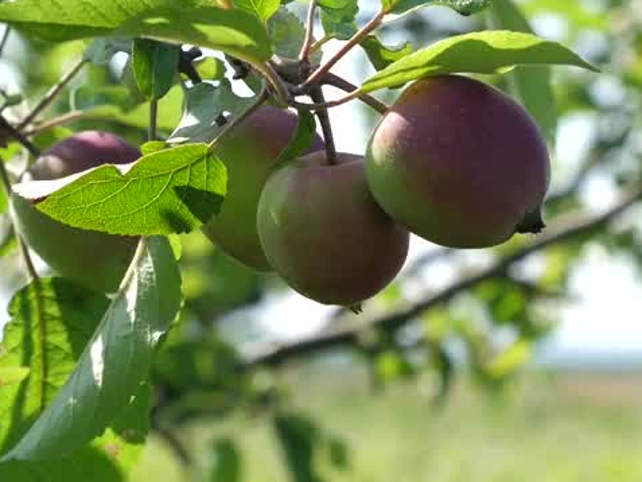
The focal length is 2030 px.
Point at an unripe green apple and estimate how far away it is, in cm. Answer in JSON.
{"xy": [460, 163], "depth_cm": 55.6}
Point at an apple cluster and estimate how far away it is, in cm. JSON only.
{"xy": [334, 194], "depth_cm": 56.6}
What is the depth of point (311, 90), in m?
0.574
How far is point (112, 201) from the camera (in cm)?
54.8
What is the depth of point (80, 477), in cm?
65.4
